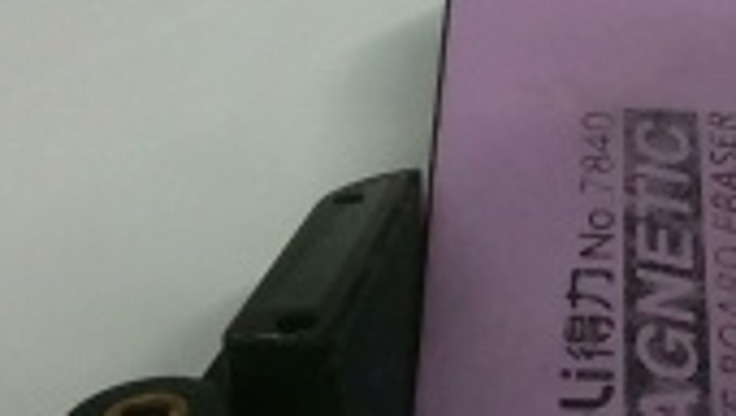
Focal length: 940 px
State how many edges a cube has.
A cube has twelve edges.

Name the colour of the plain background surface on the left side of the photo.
Pale greyish white

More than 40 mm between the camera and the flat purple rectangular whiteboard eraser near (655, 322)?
yes

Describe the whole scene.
A purple item printed with dark lettering, including "No 7840", fills the right side of the view. A black angular part with small holes sits right beside its left edge, with part of a rounded black piece at the bottom. The background is a plain, pale surface, and the picture is somewhat blurry.

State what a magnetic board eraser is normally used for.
It is normally used to wipe marker writing off a whiteboard.

